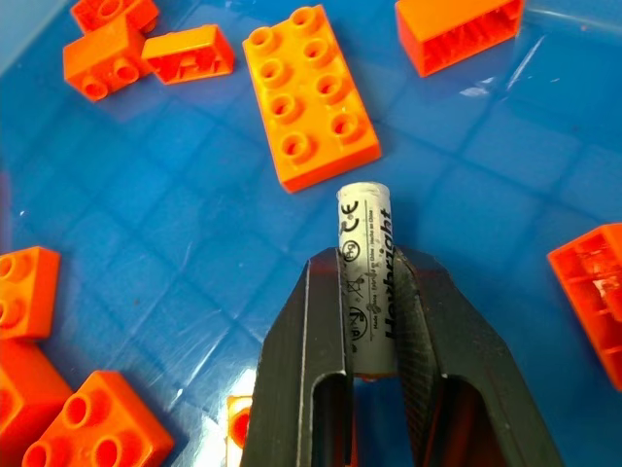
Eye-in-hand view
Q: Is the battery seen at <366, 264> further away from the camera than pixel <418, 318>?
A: yes
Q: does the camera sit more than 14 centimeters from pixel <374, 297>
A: no
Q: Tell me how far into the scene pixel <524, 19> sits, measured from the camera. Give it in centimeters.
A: 12.1 centimeters
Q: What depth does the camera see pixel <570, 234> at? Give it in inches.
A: 3.9 inches
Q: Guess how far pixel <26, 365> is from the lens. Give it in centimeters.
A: 11.9 centimeters
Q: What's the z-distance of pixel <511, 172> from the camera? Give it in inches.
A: 4.2 inches
